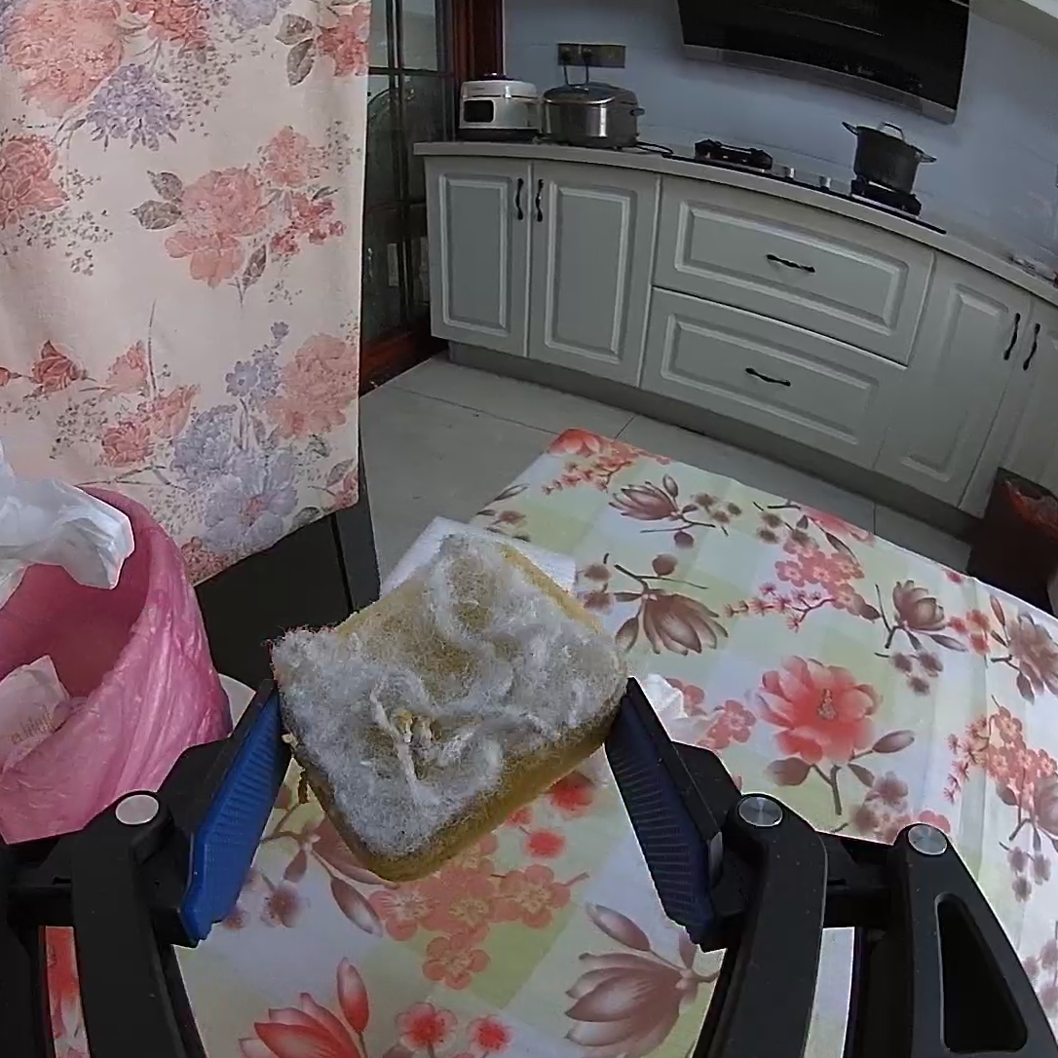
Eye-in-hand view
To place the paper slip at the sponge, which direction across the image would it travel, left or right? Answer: Right
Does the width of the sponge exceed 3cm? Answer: Yes
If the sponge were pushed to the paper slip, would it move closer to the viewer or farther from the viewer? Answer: Farther
